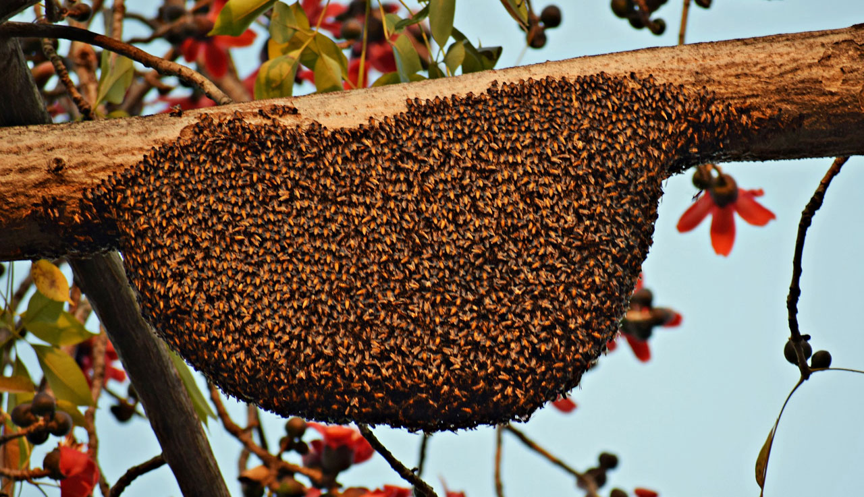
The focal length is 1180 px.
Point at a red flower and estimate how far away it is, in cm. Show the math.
Pixel: (722, 208)
Edges: (699, 197), (764, 225)
Span in the image = sqrt((764 - 699)^2 + (225 - 197)^2) = 71 px
Real span ≈ 9.5 cm
Depth = focal length * real span / span in the image = 1180 * 9.5 / 71 = 157.9 cm
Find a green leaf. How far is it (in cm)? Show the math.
Pixel: (192, 388)
Edges: (170, 349), (206, 423)
Span in the image = sqrt((206 - 170)^2 + (423 - 349)^2) = 82 px
Real span ≈ 9.7 cm
Depth = focal length * real span / span in the image = 1180 * 9.7 / 82 = 139.6 cm
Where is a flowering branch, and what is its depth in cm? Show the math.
Pixel: (798, 255)
Edges: (802, 376), (835, 159)
Span in the image = sqrt((835 - 802)^2 + (376 - 159)^2) = 219 px
Real span ≈ 22.3 cm
Depth = focal length * real span / span in the image = 1180 * 22.3 / 219 = 120.2 cm
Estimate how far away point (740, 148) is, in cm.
110.7
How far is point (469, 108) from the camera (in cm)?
108.1
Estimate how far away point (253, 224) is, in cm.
104.2
